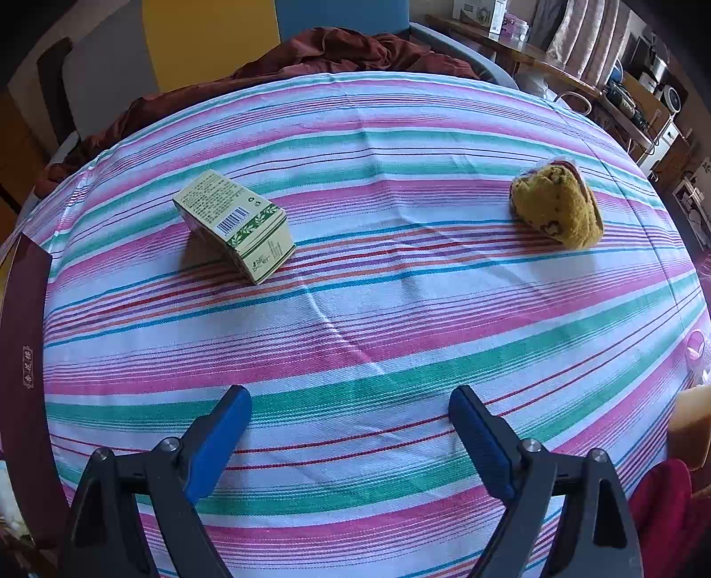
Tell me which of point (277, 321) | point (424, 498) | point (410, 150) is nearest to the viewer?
point (424, 498)

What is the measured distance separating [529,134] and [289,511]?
0.371 m

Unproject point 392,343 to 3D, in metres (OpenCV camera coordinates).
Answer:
(0.020, 0.016, 0.125)

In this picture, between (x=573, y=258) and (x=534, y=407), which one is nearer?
(x=534, y=407)

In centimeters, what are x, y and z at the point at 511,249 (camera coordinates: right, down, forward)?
(10.1, -3.8, 14.5)

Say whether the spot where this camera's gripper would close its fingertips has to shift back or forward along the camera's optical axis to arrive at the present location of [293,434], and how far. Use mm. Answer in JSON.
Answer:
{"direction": "back", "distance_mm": 21}

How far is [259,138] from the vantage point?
18.6cm

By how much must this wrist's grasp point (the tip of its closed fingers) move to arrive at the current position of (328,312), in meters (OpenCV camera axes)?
(-0.011, -0.035, 0.001)

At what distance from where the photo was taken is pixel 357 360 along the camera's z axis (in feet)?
0.399

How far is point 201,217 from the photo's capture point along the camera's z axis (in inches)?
4.59

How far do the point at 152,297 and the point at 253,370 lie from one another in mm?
83

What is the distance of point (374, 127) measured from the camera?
188 mm

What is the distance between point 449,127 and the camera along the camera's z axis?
192 millimetres

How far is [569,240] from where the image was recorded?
12.3cm

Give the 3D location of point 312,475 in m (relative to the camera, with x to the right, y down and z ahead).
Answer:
(-0.016, 0.071, 0.101)

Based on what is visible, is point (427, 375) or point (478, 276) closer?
point (427, 375)

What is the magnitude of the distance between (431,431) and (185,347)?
5.03 inches

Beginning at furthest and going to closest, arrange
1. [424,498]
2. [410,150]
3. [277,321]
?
[410,150], [277,321], [424,498]

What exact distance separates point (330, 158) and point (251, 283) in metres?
0.108

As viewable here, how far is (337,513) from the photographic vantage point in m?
0.094

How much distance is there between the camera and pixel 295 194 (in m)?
0.159

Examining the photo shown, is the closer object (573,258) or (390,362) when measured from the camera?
(390,362)

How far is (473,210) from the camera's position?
0.512 feet

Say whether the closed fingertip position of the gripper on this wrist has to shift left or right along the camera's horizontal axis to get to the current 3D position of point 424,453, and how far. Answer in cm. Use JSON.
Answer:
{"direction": "right", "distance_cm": 3.2}

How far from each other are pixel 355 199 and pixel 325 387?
4.36 inches

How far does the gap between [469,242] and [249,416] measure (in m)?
0.149

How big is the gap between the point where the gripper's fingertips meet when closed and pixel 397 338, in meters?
0.032
